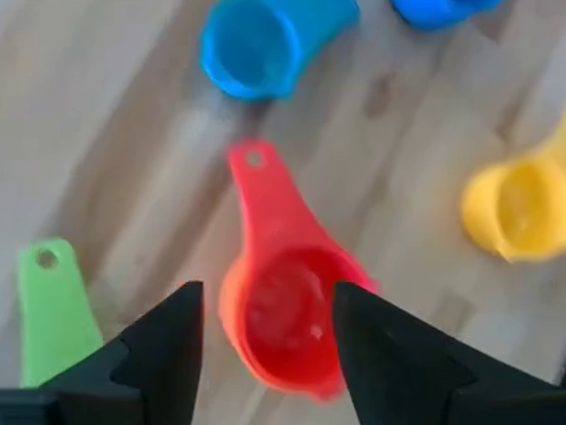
In photo terms, if a rope tied to the yellow cup @ (519,195) is pulled rightwards, does the yellow cup @ (519,195) move away from the centre or toward the centre? away from the centre
Does moving the yellow cup @ (519,195) leftward, as the camera sees it, eat into the gap between it and the red cup @ (291,263)? yes
Taking image rows numbered from the bottom, is the row of the red cup @ (291,263) minus the row of the yellow cup @ (519,195) positive or negative? negative
